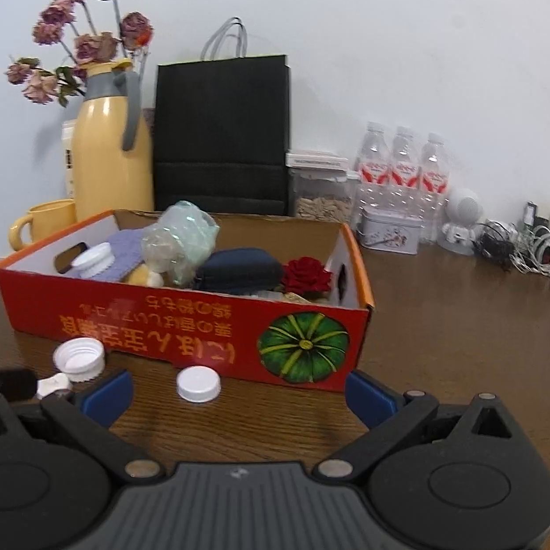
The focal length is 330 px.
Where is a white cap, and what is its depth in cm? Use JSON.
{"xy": [198, 385], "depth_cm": 21.4}
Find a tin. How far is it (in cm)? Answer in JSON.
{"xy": [390, 232], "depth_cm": 50.4}
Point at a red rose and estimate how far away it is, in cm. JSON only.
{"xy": [306, 276], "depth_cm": 33.6}
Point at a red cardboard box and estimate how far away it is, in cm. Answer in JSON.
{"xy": [169, 325], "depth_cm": 22.2}
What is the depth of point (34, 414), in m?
0.07
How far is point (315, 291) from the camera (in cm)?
33.6
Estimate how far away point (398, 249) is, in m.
0.51
